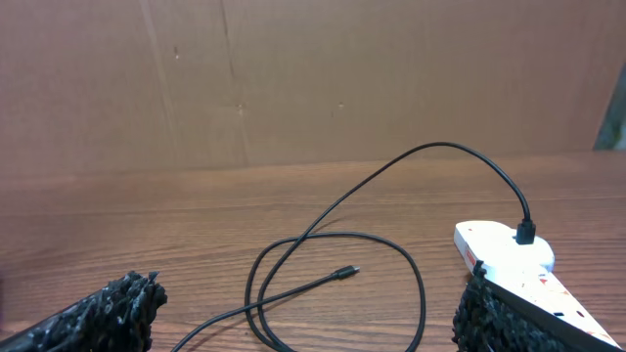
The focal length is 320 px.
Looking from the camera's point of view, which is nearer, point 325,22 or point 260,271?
point 260,271

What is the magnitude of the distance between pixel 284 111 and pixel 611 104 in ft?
1.96

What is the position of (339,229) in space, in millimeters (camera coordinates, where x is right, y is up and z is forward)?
(40, -74, 431)

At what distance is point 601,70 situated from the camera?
547 mm

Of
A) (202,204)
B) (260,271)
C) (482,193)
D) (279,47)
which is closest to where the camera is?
(260,271)

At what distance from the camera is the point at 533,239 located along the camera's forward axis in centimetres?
28.6

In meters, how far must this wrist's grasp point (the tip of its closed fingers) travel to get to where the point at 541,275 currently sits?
0.26

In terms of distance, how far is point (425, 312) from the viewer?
301mm

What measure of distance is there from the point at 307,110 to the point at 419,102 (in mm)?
208

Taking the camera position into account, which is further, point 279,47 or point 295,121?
point 295,121

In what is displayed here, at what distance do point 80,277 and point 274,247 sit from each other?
23.8 cm

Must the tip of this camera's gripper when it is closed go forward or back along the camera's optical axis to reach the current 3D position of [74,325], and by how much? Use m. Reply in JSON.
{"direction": "back", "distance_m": 0.030}

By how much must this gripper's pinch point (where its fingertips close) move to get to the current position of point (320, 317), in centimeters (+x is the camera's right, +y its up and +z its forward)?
(1.0, -10.3, 21.1)

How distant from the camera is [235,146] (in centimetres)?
64.2

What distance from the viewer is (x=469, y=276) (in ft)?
1.11

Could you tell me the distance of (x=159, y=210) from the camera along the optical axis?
0.52 metres

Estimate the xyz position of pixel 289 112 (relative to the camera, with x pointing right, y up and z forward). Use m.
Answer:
(-0.040, 0.118, 0.607)

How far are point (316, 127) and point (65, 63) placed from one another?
0.49 m

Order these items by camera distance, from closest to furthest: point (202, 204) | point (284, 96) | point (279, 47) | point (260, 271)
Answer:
point (260, 271) < point (202, 204) < point (279, 47) < point (284, 96)

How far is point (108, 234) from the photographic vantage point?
46.8 centimetres

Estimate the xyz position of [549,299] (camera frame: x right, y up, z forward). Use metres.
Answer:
(0.176, -0.092, 0.231)

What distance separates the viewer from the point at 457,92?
1.888 feet

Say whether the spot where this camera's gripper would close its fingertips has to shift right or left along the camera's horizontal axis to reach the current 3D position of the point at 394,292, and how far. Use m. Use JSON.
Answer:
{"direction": "right", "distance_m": 0.087}

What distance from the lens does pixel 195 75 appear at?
23.15 inches

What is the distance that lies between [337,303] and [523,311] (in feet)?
0.89

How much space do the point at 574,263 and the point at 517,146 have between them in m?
0.33

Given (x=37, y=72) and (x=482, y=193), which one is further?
(x=37, y=72)
